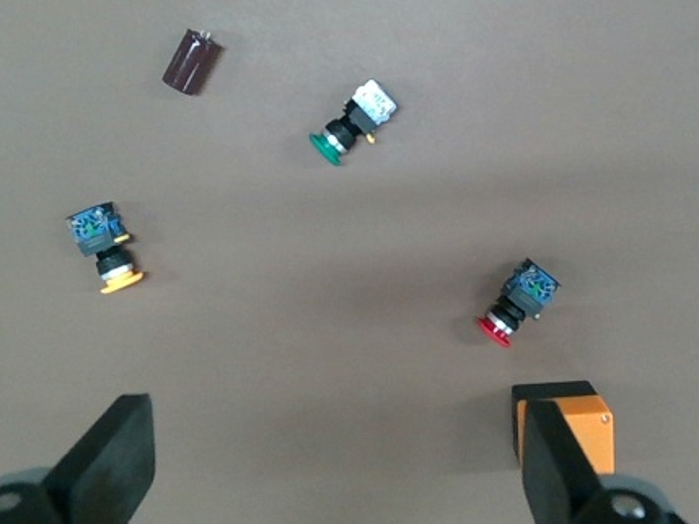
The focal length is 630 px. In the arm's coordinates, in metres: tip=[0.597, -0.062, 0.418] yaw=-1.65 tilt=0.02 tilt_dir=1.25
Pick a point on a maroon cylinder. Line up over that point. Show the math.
Maroon cylinder: pixel (197, 51)
Where the gripper would land: (378, 197)
Offset right in the image ≈ -0.152 m
Offset up in the image ≈ 0.132 m
Image right, in the arm's axes = (cos(yaw), sin(yaw)) = (cos(-1.65), sin(-1.65)) = (-0.079, -0.997)
Image up, in the arm's axes = (-sin(yaw), cos(yaw)) = (0.997, -0.079)
Move = offset right × image right + offset up × image up = -0.152 × (-0.079, -0.997) + 0.132 × (0.997, -0.079) = (0.144, 0.141) m
Target = tip + move = (0.597, -0.062) + (0.144, 0.141) = (0.741, 0.079) m
Length of the move = √(0.144² + 0.141²) = 0.202 m
Lined up before the move (within 0.02 m)? 0.202 ≥ 0.02, so no
